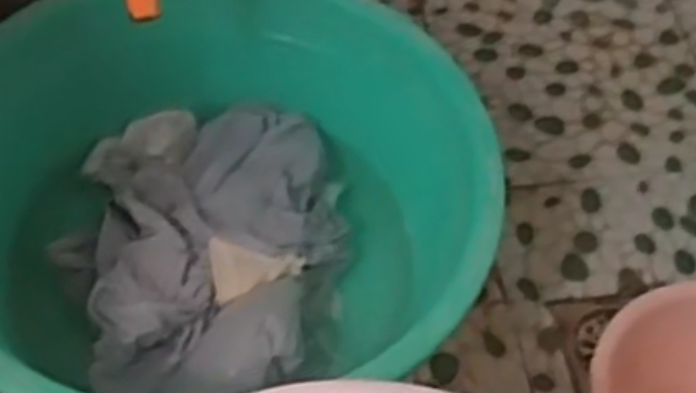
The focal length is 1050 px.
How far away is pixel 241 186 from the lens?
2.994ft

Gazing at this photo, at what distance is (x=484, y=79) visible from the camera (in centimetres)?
109.4

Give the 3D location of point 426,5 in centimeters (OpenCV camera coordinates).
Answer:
(8.6, -20.8, 115.2)

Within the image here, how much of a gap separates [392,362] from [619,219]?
14.19 inches

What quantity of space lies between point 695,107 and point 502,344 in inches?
13.32

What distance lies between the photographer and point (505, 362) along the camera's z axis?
0.93 metres

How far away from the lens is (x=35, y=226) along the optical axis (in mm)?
895

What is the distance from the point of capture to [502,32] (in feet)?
3.72

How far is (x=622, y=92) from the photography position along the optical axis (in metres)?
1.09

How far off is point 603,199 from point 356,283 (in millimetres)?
265

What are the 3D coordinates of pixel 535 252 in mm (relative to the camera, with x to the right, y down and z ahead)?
(172, 51, 984)

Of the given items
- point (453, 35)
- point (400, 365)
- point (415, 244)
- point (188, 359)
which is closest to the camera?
point (400, 365)

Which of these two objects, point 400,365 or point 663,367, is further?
point 663,367

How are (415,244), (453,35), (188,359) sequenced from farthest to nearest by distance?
(453,35) → (415,244) → (188,359)

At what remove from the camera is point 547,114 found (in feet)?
3.51

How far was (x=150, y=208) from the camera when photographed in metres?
0.89

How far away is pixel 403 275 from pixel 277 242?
0.12m

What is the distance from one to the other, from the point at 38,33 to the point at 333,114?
0.27 metres

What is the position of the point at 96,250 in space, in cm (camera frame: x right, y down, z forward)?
(-21.7, 4.7, 89.9)

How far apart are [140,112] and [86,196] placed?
10.5cm

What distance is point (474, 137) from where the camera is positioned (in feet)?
2.72

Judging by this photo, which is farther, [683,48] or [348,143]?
[683,48]

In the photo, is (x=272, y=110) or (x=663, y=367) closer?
(x=663, y=367)
